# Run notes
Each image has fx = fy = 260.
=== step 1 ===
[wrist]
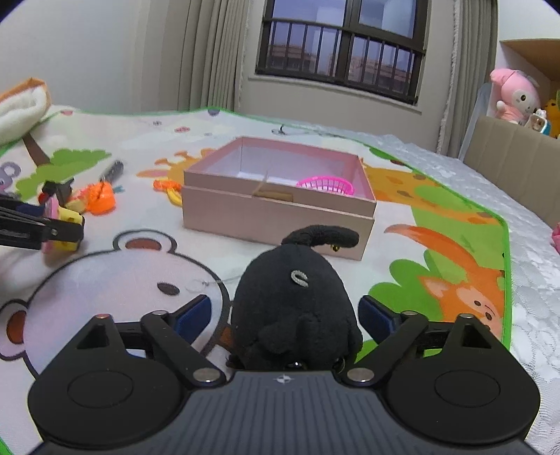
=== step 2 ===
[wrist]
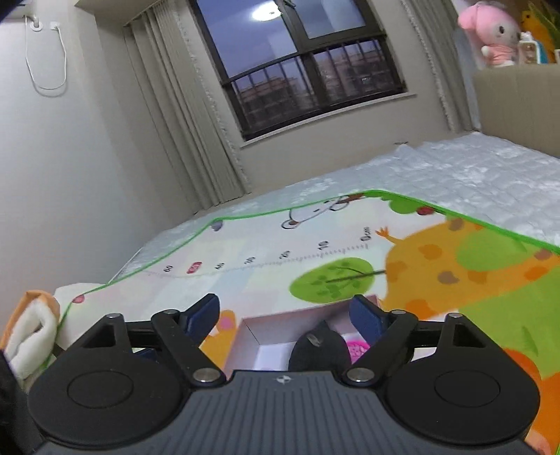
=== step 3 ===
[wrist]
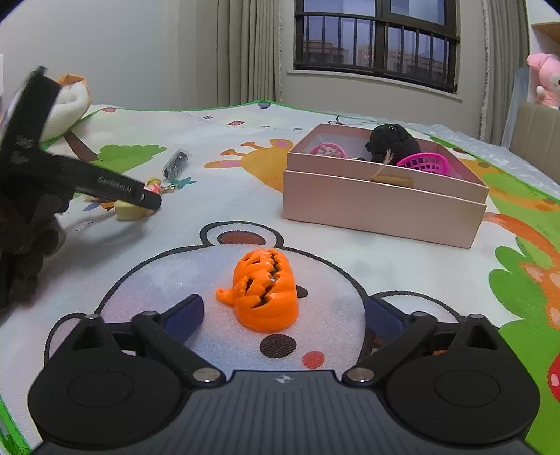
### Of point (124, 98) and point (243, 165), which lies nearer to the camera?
point (243, 165)

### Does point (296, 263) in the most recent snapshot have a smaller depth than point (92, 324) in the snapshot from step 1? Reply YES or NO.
NO

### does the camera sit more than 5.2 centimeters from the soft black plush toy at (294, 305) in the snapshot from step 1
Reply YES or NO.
YES

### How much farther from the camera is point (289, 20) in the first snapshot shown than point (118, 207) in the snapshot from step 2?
34.5 centimeters

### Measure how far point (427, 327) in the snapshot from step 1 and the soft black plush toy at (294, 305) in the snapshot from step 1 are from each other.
approximately 5.3 centimeters

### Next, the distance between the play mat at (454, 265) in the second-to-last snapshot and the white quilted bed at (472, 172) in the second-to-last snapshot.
approximately 46.7 centimeters

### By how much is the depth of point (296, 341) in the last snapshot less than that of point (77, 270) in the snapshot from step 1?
5.0 centimeters

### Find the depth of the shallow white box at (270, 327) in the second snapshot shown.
approximately 35.5 centimeters

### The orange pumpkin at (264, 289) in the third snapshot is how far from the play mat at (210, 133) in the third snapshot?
approximately 58.3 centimeters

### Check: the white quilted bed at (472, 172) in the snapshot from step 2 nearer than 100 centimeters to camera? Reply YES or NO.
YES

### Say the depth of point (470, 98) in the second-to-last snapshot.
approximately 134.6 centimeters

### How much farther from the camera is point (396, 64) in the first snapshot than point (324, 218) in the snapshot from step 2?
98.7 centimeters

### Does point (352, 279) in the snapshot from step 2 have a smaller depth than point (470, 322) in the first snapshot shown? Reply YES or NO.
NO

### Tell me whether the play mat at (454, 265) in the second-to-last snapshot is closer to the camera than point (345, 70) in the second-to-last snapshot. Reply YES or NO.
YES

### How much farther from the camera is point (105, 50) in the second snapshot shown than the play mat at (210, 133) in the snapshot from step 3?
55.9 centimeters

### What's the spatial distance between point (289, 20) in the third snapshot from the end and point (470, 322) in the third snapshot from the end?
approximately 234.1 centimeters

